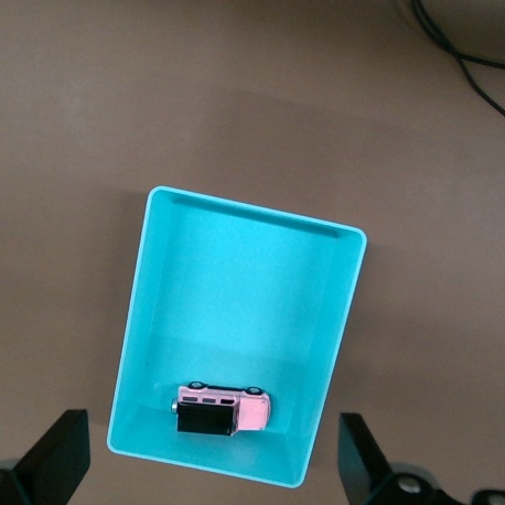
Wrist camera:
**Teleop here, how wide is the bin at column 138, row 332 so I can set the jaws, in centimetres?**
Roughly 24.3 centimetres.

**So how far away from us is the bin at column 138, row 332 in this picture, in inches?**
Roughly 20.8 inches.

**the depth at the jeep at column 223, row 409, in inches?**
Roughly 21.7 inches.

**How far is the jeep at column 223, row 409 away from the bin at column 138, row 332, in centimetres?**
Roughly 14.8 centimetres.

